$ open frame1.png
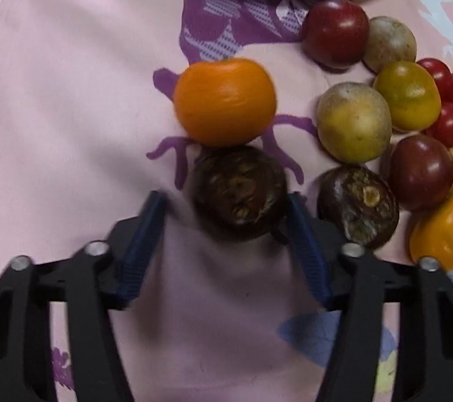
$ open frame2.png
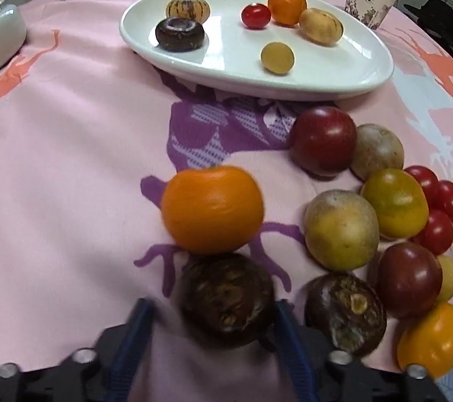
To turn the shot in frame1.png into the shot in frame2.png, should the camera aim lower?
No
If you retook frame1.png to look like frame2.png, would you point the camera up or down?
Up
